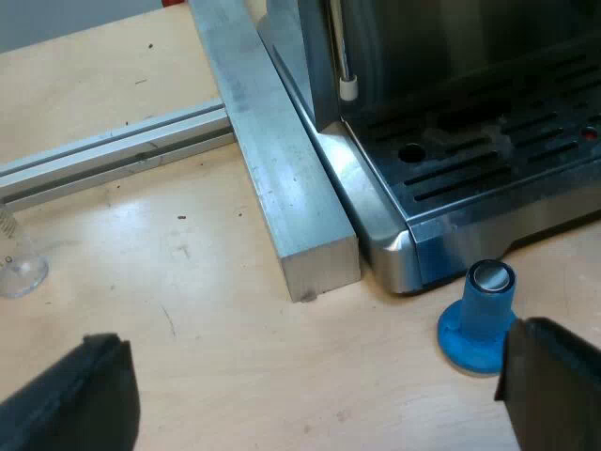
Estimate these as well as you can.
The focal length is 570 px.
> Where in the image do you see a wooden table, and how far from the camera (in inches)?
(188, 310), 16 inches
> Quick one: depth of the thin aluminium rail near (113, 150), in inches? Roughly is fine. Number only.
19
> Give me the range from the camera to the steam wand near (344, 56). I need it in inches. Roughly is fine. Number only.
15
